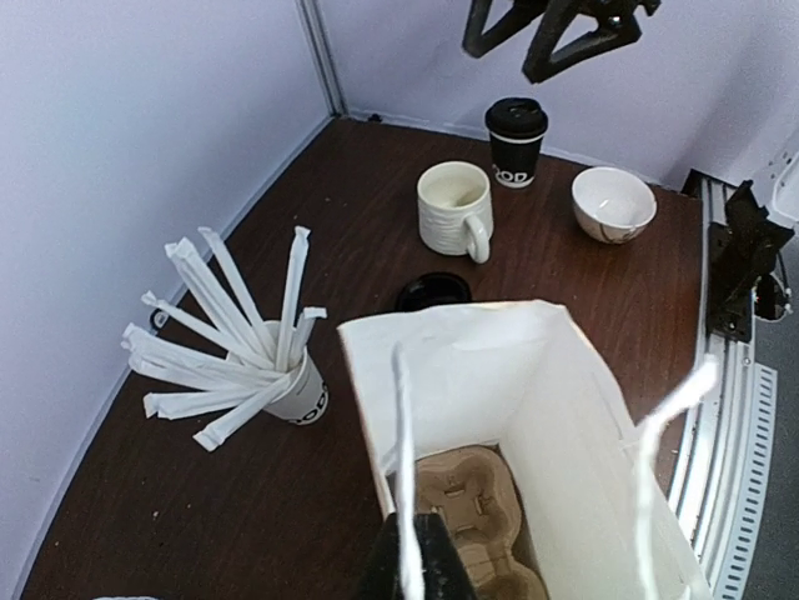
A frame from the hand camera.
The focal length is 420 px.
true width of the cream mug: 0.091 m
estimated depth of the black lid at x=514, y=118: 0.513 m
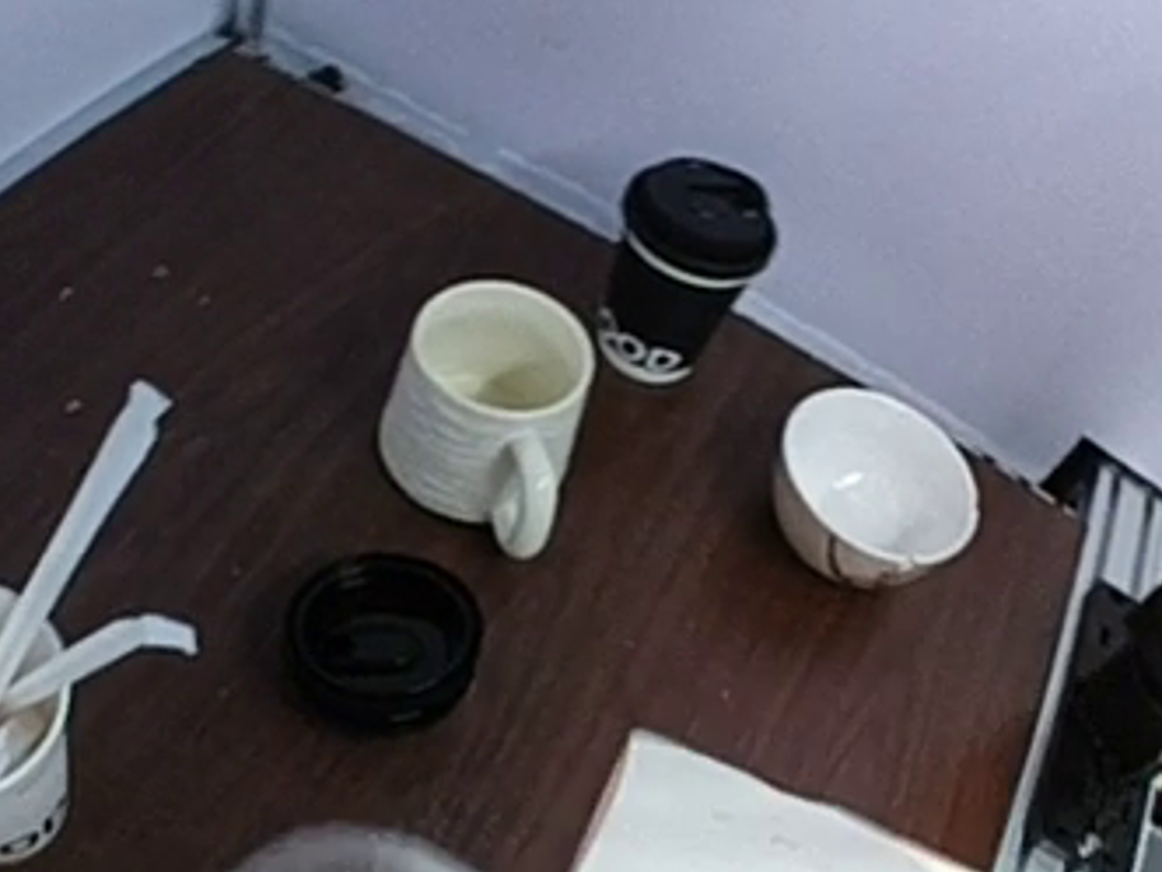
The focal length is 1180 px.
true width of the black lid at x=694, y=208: 0.086 m
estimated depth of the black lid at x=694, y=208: 0.618 m
